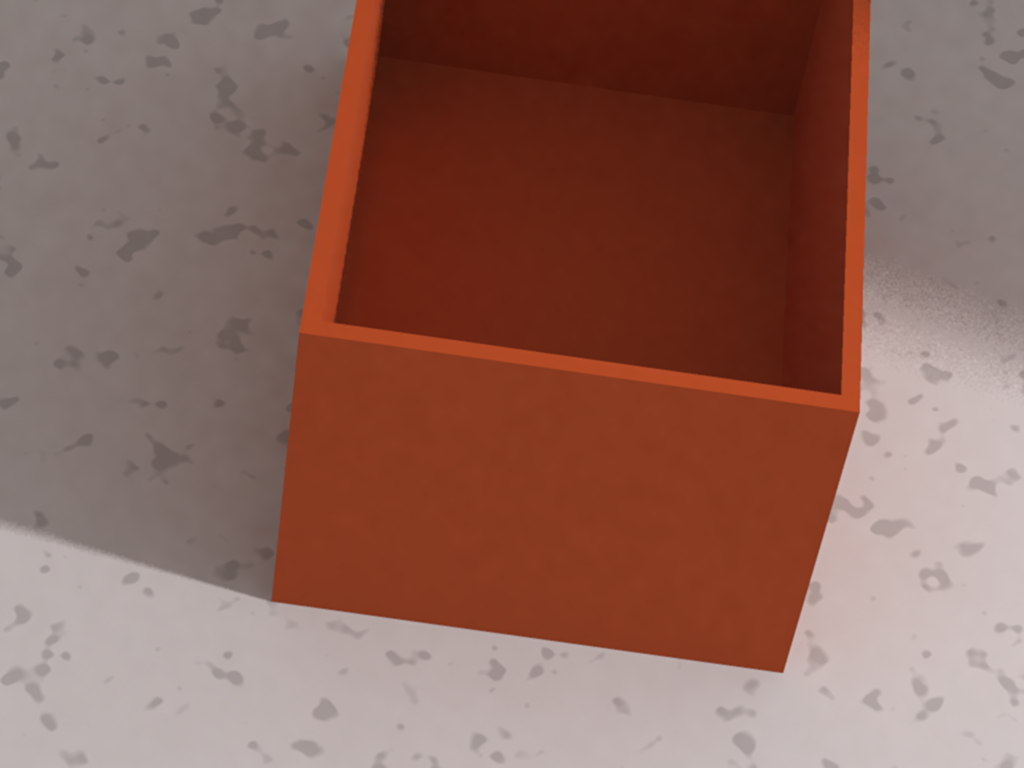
How far does the camera sit from the spot at (6, 155)? Use mm. No need to be exact.
Approximately 764 mm.
How far does the camera sit from the spot at (537, 583)? Use mm. No need to be exact.
Approximately 680 mm.
How far does the camera sit from the bin located at (593, 247)? Use mm. No need to be exact.
Approximately 762 mm.
How far does the camera sit from the spot at (339, 553)? Use mm. No need to be exact.
Approximately 679 mm.
